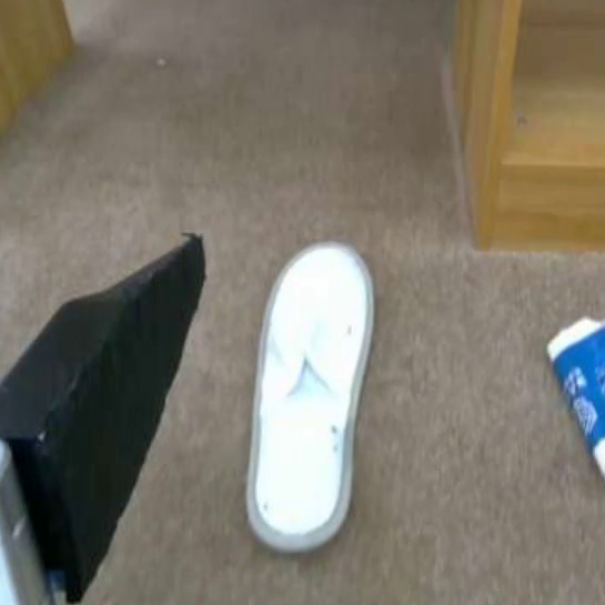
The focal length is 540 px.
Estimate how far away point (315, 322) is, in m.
0.519
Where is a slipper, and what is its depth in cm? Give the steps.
Position in the image: (311, 393)
Edges: (254, 390), (358, 403)
Size in pixels = √((358 − 254)² + (403 − 390)²) = 105 px
True size ≈ 9.2 cm
Depth = focal length × true size ÷ size in pixels = 540 × 9.2 ÷ 105 = 47.3 cm
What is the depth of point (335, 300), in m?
0.538
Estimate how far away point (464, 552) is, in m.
0.406
